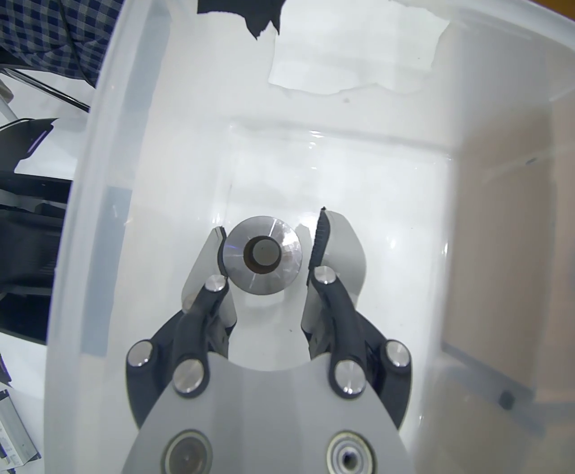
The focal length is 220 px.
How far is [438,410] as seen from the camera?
0.133m

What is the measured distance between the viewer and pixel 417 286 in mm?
150

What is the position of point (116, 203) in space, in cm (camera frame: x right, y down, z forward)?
(-12.0, -1.8, 15.4)

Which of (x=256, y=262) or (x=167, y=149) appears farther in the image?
(x=167, y=149)

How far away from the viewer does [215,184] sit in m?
0.156

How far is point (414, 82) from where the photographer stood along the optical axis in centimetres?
16.1

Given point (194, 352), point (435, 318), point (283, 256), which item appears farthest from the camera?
point (435, 318)

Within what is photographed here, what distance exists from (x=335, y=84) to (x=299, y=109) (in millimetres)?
36

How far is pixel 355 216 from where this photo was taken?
0.506ft

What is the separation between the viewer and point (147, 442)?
4.4 cm

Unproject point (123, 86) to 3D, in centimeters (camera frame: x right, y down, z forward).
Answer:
(-4.6, -4.2, 6.0)

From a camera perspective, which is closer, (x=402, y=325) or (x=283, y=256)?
(x=283, y=256)

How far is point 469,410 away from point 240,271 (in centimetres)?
15.8

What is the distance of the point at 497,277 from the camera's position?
0.369 feet

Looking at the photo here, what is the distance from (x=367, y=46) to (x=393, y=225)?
0.487 ft

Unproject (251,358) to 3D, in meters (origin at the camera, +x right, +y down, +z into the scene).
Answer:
(-0.020, 0.091, 0.147)

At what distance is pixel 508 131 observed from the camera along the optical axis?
0.116 meters

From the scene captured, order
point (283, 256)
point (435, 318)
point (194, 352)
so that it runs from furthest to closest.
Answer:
point (435, 318), point (283, 256), point (194, 352)

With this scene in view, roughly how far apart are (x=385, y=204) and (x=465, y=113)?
0.317ft

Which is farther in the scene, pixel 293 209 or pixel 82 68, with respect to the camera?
pixel 82 68

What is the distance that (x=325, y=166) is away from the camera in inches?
6.18

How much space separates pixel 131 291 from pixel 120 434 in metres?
0.110
